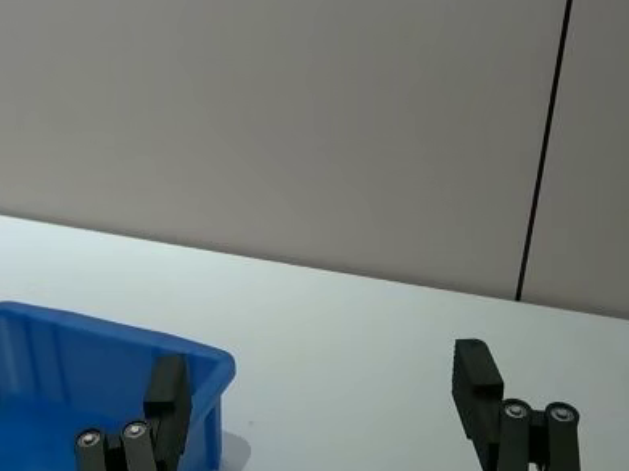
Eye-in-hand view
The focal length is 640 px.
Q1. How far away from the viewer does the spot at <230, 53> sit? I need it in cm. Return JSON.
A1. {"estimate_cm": 55.5}

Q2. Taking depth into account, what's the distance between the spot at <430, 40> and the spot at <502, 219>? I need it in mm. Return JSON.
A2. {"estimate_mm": 165}

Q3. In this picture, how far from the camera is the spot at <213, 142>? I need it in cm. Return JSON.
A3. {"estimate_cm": 59.5}

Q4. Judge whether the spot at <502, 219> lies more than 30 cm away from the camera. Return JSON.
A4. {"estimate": true}

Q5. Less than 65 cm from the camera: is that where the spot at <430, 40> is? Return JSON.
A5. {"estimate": true}

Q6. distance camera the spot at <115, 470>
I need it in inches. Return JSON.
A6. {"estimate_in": 5.5}

